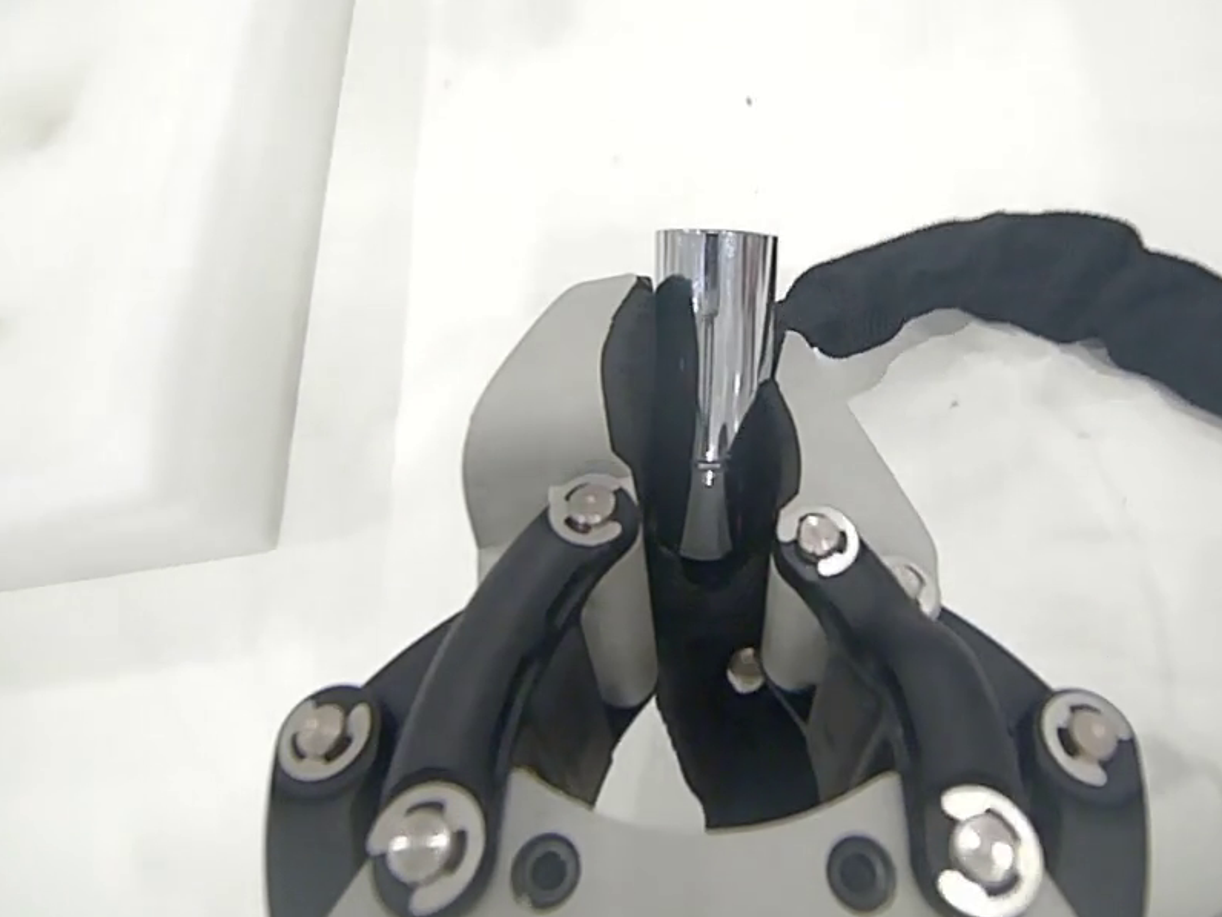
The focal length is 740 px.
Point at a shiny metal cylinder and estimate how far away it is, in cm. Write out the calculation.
Location: (726, 271)
Edge pixels: (711, 558), (715, 231)
Apparent size = √((715 − 711)² + (558 − 231)²) = 327 px
True size ≈ 4.8 cm
Depth = focal length × true size / apparent size = 740 × 4.8 / 327 = 10.9 cm
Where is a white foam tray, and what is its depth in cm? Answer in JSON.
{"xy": [51, 186], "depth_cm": 22.8}
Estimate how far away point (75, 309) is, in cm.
20.0
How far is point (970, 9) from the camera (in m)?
0.249
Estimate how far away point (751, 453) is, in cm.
10.8
